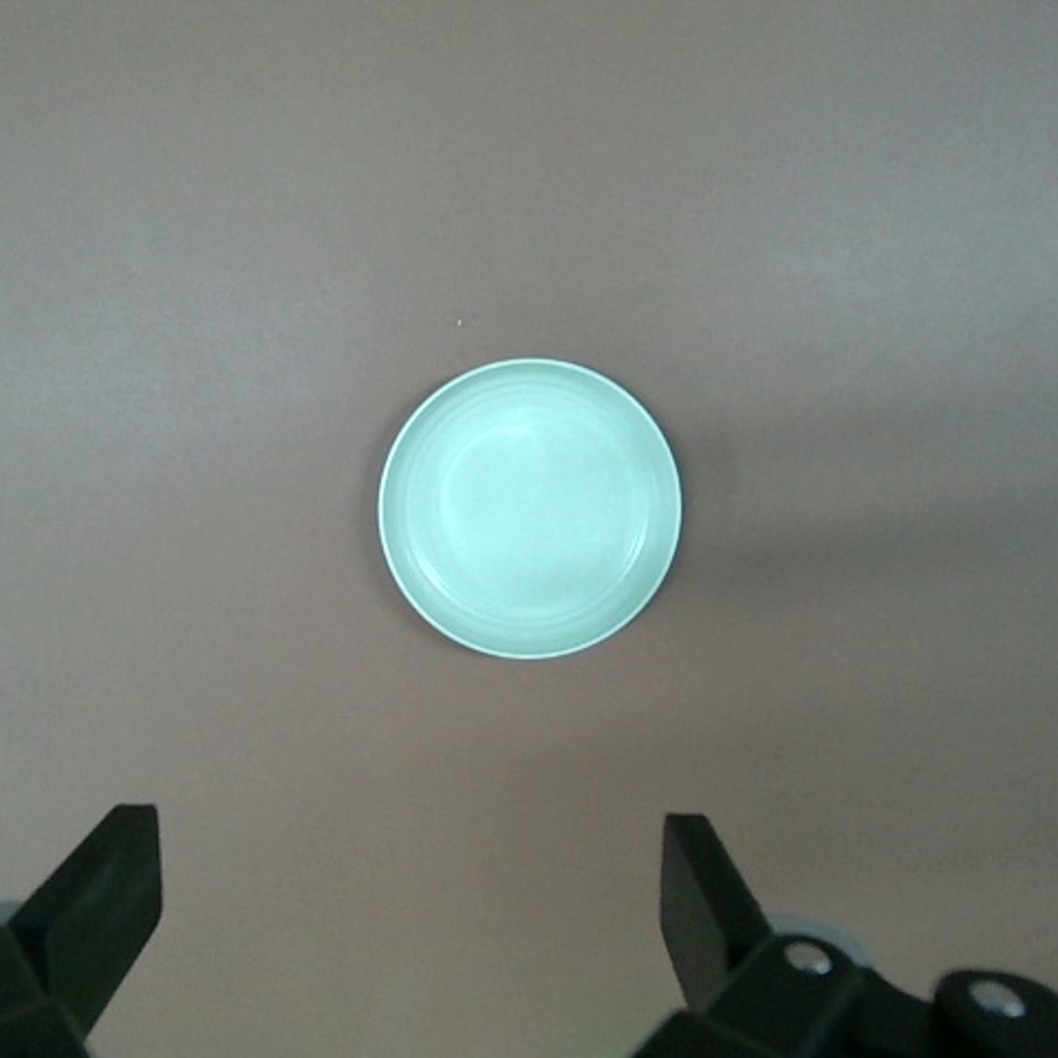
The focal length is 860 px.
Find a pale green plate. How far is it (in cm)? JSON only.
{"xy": [530, 483], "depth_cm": 53.5}
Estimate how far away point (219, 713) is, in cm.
56.5
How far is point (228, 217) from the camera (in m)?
0.51
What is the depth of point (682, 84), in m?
0.49
